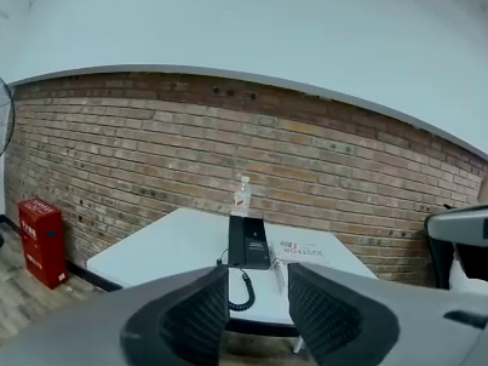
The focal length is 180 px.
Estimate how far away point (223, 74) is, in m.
0.803
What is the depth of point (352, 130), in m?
0.905
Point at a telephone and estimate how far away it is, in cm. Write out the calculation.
Position in the image: (248, 241)
Opposite edges: (229, 242), (267, 242)
Size in the image = 267 - 229 = 38 px
True size ≈ 11.6 cm
Depth = focal length * true size / size in the image = 180 * 11.6 / 38 = 54.9 cm
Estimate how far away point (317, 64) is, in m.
0.744
